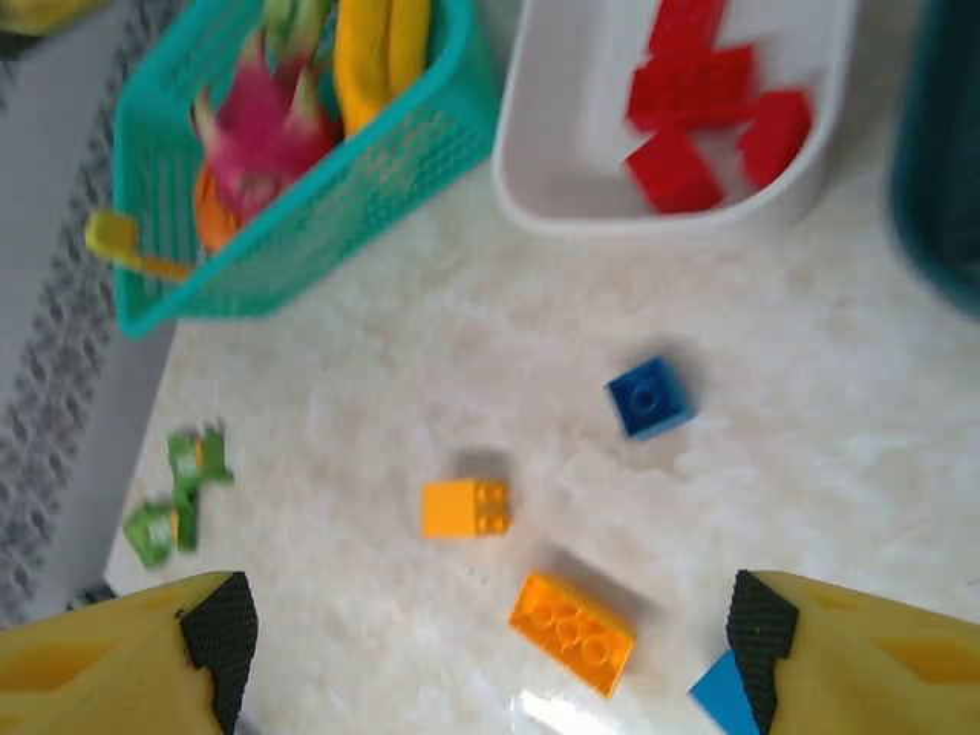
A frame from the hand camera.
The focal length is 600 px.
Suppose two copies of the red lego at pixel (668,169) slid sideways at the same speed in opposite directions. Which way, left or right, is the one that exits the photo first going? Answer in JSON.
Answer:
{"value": "right"}
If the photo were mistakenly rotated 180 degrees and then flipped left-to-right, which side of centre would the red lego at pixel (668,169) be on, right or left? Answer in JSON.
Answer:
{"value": "right"}
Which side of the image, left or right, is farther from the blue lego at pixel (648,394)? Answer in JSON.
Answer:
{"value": "left"}
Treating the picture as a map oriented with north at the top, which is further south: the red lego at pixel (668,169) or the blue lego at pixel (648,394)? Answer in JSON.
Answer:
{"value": "the blue lego"}
